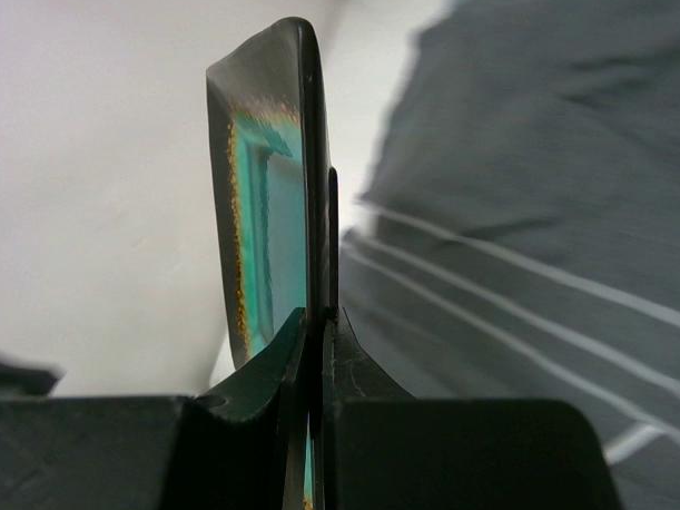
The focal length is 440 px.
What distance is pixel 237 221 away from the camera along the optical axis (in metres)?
0.240

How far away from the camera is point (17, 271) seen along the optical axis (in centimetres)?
63.8

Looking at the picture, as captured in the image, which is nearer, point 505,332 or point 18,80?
point 505,332

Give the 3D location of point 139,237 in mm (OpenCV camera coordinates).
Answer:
(-316, -27, 689)

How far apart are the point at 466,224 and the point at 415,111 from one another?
142 mm

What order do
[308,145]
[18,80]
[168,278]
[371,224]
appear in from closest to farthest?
[308,145] < [371,224] < [18,80] < [168,278]

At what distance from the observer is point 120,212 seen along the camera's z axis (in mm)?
664

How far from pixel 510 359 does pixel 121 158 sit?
23.48 inches

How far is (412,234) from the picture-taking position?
36.8 cm

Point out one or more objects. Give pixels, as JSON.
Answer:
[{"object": "plate", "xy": [273, 176]}]

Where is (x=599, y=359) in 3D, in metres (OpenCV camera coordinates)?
(0.138, 0.055, 0.233)

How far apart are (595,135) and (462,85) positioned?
121 millimetres

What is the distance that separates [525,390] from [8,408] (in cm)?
27.6

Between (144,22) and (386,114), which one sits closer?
(386,114)

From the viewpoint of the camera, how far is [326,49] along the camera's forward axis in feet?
2.190

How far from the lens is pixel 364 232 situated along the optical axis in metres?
0.439

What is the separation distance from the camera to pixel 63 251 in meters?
0.654

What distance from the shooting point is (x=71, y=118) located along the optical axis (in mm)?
595
